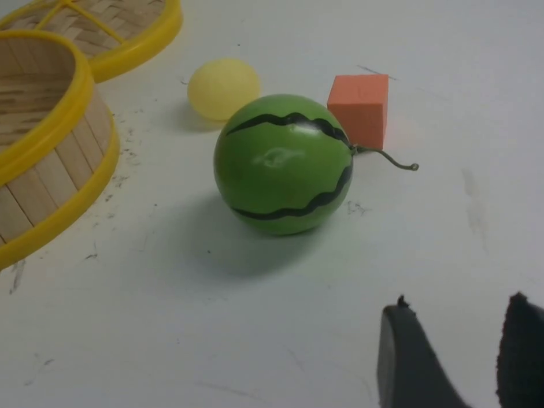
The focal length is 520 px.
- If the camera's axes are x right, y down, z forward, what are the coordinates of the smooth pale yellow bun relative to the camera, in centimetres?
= [-1.8, -9.8, 38.0]
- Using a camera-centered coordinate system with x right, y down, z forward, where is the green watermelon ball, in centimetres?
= [1.5, -3.3, 25.5]
